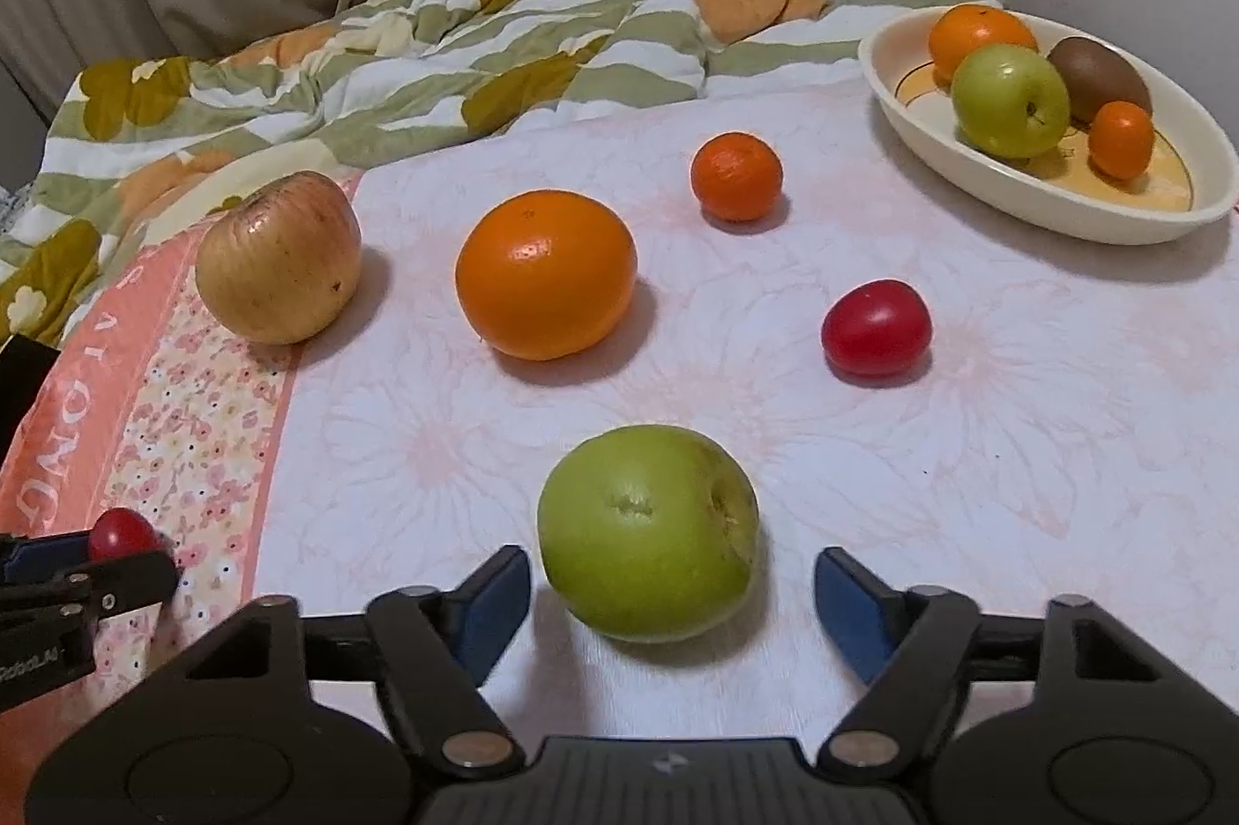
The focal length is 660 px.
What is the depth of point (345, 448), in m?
0.214
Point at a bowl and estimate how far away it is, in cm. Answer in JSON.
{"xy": [1190, 184], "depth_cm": 24.1}
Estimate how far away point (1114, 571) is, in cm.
15.7
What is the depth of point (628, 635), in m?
0.141
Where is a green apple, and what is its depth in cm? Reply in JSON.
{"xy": [646, 519], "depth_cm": 13.5}
